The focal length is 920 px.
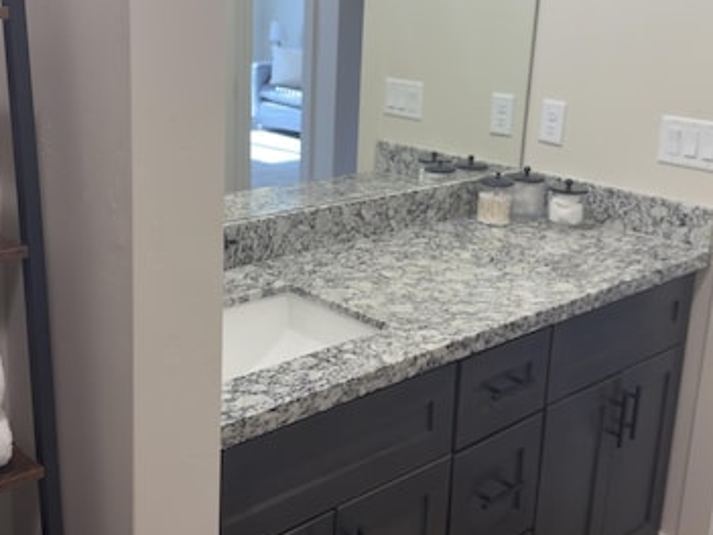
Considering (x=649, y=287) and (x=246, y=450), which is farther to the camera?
(x=649, y=287)

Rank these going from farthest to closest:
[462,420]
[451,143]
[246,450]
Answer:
1. [451,143]
2. [462,420]
3. [246,450]

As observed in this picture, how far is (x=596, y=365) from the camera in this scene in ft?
6.76

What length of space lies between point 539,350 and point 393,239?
533mm

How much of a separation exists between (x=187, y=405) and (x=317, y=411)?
0.29 metres

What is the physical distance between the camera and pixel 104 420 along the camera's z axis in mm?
1183

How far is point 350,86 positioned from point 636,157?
0.75 m

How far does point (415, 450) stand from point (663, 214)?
106 cm

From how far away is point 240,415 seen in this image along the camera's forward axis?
1308 mm

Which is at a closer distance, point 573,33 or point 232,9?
point 232,9

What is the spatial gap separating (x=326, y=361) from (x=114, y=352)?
45 cm

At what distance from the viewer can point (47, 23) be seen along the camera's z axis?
1120 mm

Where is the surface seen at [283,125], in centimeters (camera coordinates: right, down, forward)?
(-17, -32, 206)

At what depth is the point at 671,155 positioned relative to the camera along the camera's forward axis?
2308 mm

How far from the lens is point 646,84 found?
231 centimetres

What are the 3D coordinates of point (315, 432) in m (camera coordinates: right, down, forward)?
(-0.06, 0.25, 1.45)

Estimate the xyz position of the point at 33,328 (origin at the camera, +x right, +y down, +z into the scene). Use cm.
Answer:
(-41, 8, 116)

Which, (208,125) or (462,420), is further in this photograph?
(462,420)

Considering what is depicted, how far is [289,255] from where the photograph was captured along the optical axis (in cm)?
206

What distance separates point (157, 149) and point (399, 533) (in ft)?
3.07

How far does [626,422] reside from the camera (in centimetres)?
222

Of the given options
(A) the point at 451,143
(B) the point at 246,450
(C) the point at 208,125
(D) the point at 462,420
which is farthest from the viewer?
(A) the point at 451,143

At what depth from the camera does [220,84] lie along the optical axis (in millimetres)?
1078
